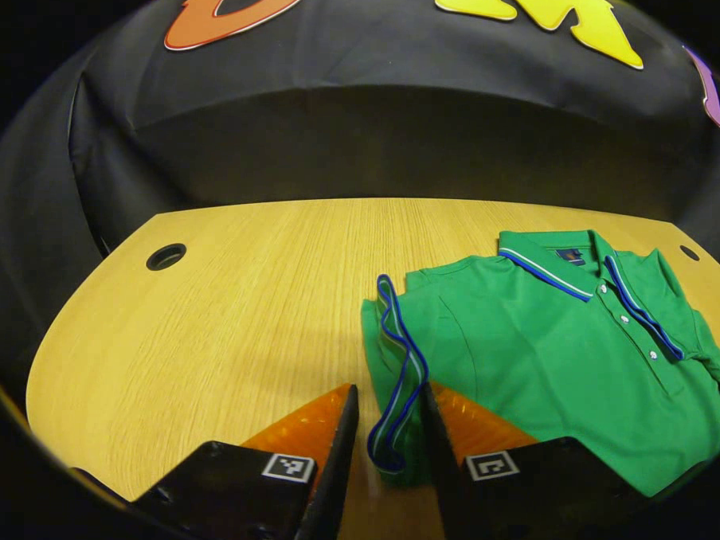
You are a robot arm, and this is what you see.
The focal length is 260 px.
what is distance of the point at (351, 126) to the camera
(in millimetres) Reply in plain English.
=> The depth of the point at (351, 126) is 233 millimeters.
Given the point at (307, 255) and the point at (318, 304), return the one closer to the camera. Reply in plain English.
=> Looking at the point at (307, 255) and the point at (318, 304), the camera sits closer to the point at (318, 304).
Judging by depth only, is the point at (491, 351) nearer to the viewer than the point at (536, 432)?
=> No.
Which lies at a shorter distance from the camera: the point at (508, 142) or the point at (549, 353)? Reply in plain English.
=> In this photo, of the point at (508, 142) and the point at (549, 353), the one closer to the camera is the point at (549, 353).
How far are the point at (508, 142) and the point at (318, 304) from each other? (in millimetres) Reply in plain English.
=> Taking depth into account, the point at (508, 142) and the point at (318, 304) are 287 millimeters apart.
Checking: how far is the point at (491, 351) from the point at (307, 255)? (in millimetres) Reply in plain English.
=> The estimated distance from the point at (307, 255) to the point at (491, 351) is 181 millimeters.
Please compute the straight-line distance between the point at (351, 126) and the point at (536, 432). (in millimetres) Reply in plain English.
=> The point at (536, 432) lies at a distance from the point at (351, 126) of about 338 millimeters.
